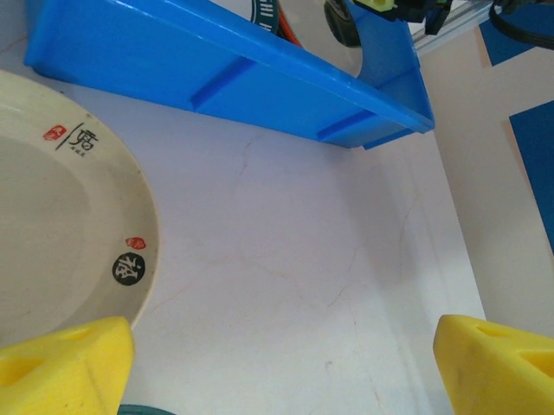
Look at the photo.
<question>Is the plastic bin at x=189, y=55 positioned to the left or right of the gripper in this frame?</question>
<answer>left</answer>
<question>I'm aiming for the round cream plate at x=80, y=239: left or right from here?</question>
<answer>left</answer>
<question>Give the along-axis distance from the fingertip plane to the plastic bin at x=189, y=55. I need it in cm.</question>
<answer>12.7 centimetres</answer>
<question>find the forward offset of the round cream plate at x=80, y=239 from the fingertips along the approach axis
I need it in cm.</question>
<answer>8.0 centimetres</answer>
<question>If I want the jaws centered on the plastic bin at x=189, y=55 vertically in the wrist view, how far up or down do I go in cm?</question>
<answer>6.7 centimetres up</answer>
